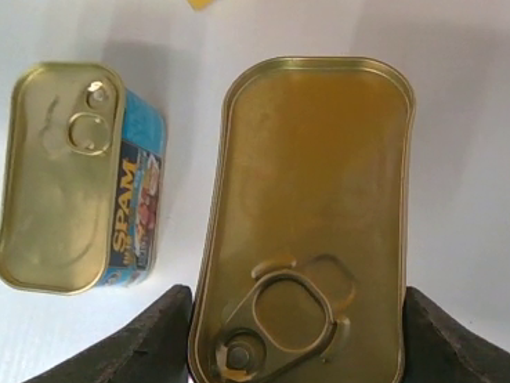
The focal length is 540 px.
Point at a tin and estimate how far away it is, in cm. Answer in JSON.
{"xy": [85, 148], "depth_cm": 23.3}
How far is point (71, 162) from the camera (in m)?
0.234
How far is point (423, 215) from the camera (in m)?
0.252
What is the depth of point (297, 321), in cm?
13.2
